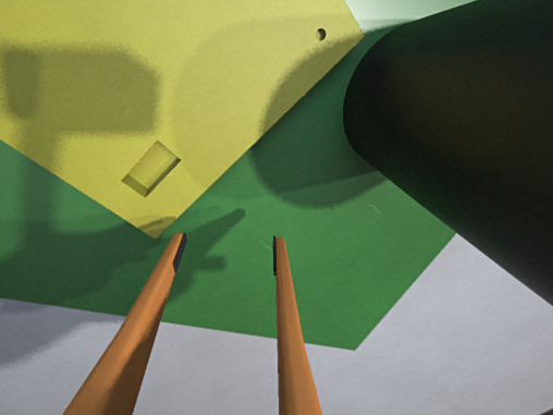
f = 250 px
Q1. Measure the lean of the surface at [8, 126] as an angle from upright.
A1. 90°

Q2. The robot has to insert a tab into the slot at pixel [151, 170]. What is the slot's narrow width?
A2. 0.015 meters

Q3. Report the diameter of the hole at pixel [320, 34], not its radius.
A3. 0.005 meters

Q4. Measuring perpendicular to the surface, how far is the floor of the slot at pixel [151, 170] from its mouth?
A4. 0.010 meters

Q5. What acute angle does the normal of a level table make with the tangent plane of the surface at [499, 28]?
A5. 2°

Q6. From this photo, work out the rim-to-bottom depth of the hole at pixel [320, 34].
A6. 0.004 meters

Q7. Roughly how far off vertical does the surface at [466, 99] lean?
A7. 1°

